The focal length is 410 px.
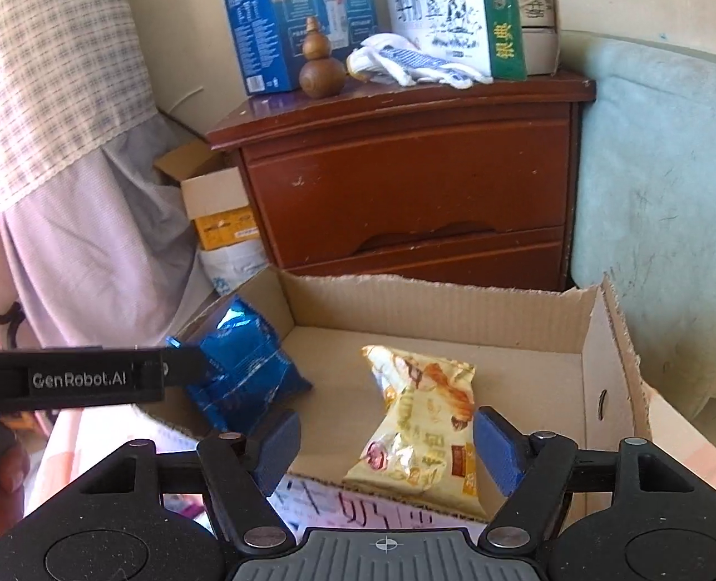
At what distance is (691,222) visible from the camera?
0.973 feet

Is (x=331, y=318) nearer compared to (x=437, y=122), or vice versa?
(x=331, y=318)

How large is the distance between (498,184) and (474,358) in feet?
0.958

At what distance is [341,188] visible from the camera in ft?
1.708

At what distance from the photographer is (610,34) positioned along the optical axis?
68.1 centimetres

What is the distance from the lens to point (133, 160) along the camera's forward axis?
23.04 inches

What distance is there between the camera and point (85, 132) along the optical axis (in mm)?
506

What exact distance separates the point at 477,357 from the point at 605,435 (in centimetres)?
13.9

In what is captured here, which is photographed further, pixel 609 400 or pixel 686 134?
pixel 686 134

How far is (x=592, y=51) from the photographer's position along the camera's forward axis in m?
0.396

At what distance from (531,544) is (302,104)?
50.0cm

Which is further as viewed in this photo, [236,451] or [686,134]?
[686,134]

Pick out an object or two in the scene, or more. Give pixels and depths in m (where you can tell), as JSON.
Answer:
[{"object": "yellow snack packet", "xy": [421, 426]}, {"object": "cardboard box", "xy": [607, 376], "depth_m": 0.213}]

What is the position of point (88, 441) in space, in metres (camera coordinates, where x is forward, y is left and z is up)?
(0.321, 0.264, -0.139)

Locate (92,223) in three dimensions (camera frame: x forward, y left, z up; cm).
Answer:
(56.1, 42.5, 11.3)

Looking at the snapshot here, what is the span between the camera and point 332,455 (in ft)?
0.885

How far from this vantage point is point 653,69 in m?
0.295

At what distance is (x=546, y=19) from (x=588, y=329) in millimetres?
392
